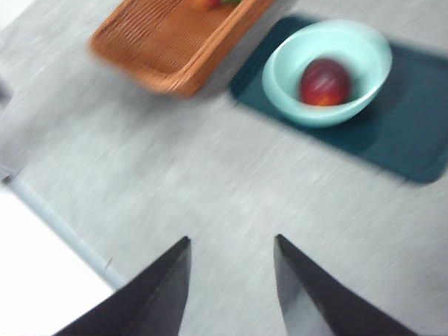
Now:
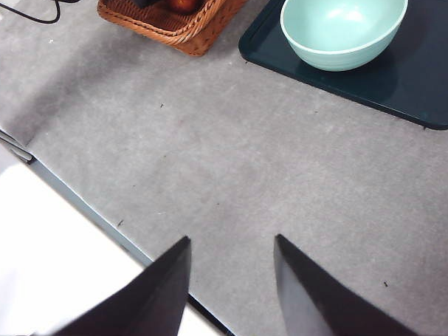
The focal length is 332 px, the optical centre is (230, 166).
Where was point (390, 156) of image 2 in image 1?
[373, 207]
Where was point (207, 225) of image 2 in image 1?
[196, 269]
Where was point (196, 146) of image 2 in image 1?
[186, 187]
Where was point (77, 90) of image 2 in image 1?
[68, 122]
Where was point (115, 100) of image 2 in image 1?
[106, 135]
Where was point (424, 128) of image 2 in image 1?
[405, 182]
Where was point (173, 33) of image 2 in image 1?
[167, 76]
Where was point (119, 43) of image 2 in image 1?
[111, 77]
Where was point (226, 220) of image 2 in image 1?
[215, 265]
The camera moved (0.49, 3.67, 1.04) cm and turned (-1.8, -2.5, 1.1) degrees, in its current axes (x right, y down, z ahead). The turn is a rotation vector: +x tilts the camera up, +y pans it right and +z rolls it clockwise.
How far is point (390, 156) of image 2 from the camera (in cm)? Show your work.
In image 1: (373, 207)
Lens distortion: small
With the camera's turn undone = (373, 207) rotated by (1.8, 2.5, -1.1) degrees = (391, 194)
Parallax in y = 194 - 156 = 38 px
Pixels from centre = 194 - 166 = 28 px
Depth = (focal length × move down - pixels from centre × move ahead) / parallax = (332 × 3.67 - 28 × 1.04) / 38 = (1218.44 - 29.12) / 38 = 1189.32 / 38 = 31.3 cm
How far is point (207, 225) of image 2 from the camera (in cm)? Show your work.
In image 1: (196, 269)
Lens distortion: small
With the camera's turn undone = (196, 269) rotated by (1.8, 2.5, -1.1) degrees = (213, 258)
Parallax in y = 258 - 225 = 33 px
Pixels from centre = 258 - 166 = 92 px
Depth = (focal length × move down - pixels from centre × move ahead) / parallax = (332 × 3.67 - 92 × 1.04) / 33 = (1218.44 - 95.68) / 33 = 1122.76 / 33 = 34.0 cm
